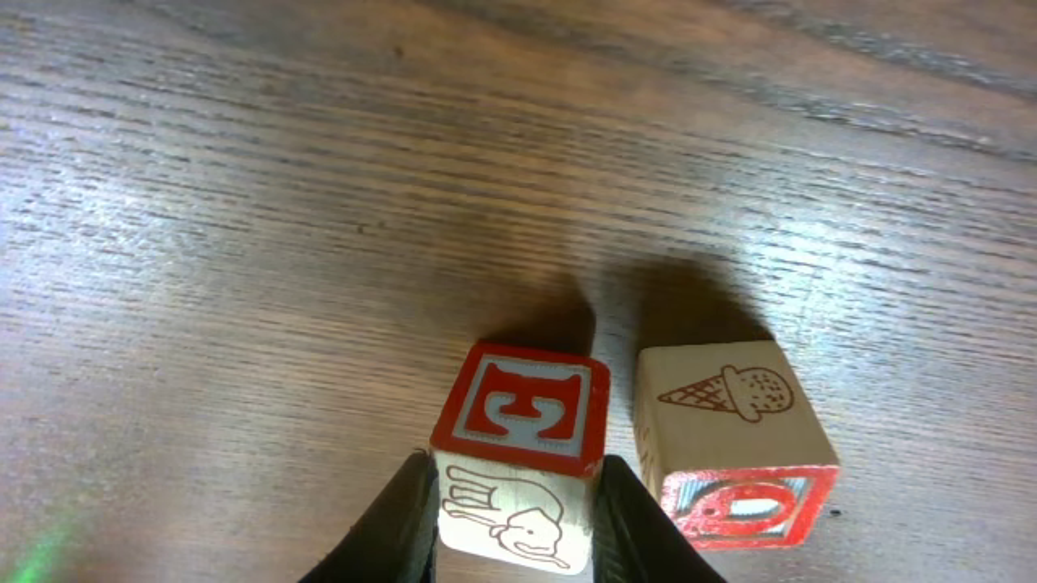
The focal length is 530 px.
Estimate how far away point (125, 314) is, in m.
0.112
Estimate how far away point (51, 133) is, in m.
0.087
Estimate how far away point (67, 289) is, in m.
0.108
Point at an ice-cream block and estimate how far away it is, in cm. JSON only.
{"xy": [739, 463], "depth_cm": 9.0}
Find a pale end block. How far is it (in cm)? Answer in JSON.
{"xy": [516, 517], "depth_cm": 9.1}
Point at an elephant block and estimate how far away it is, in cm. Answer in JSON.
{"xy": [520, 428], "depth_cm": 9.0}
